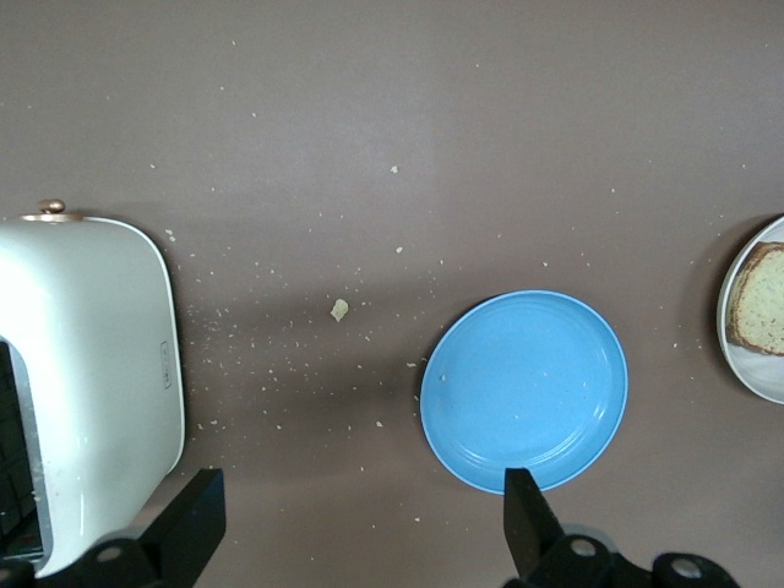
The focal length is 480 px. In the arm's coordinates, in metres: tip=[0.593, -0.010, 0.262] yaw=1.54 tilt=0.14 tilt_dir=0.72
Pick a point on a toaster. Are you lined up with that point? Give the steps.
Toaster: pixel (85, 368)
Going straight down, the gripper lands at: (355, 312)
Offset right in the image ≈ -0.153 m
Offset up in the image ≈ 0.007 m, after correcting for the viewing angle (in raw pixels, the point is below the landing spot)
Image right, in the arm's axes = (cos(yaw), sin(yaw)) = (cos(1.54), sin(1.54)) = (0.031, 1.000)
Image up, in the arm's axes = (-sin(yaw), cos(yaw)) = (-1.000, 0.031)
Move = offset right × image right + offset up × image up = -0.153 × (0.031, 1.000) + 0.007 × (-1.000, 0.031) = (-0.012, -0.153) m
New position = tip + move = (0.593, -0.010) + (-0.012, -0.153) = (0.581, -0.163) m
Length of the move = √((-0.012)² + (-0.153)²) = 0.153 m
Lined up (within 0.02 m)? 0.153 ≥ 0.02, so no
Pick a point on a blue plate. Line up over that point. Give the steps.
Blue plate: pixel (526, 390)
Going straight down, the gripper lands at: (355, 312)
Offset right in the image ≈ 0.160 m
Offset up in the image ≈ -0.083 m
Image right, in the arm's axes = (cos(yaw), sin(yaw)) = (cos(1.54), sin(1.54)) = (0.031, 1.000)
Image up, in the arm's axes = (-sin(yaw), cos(yaw)) = (-1.000, 0.031)
Move = offset right × image right + offset up × image up = 0.160 × (0.031, 1.000) + (-0.083) × (-1.000, 0.031) = (0.088, 0.157) m
New position = tip + move = (0.593, -0.010) + (0.088, 0.157) = (0.681, 0.147) m
Length of the move = √(0.088² + 0.157²) = 0.180 m
Lined up already (within 0.02 m)? 0.180 ≥ 0.02, so no
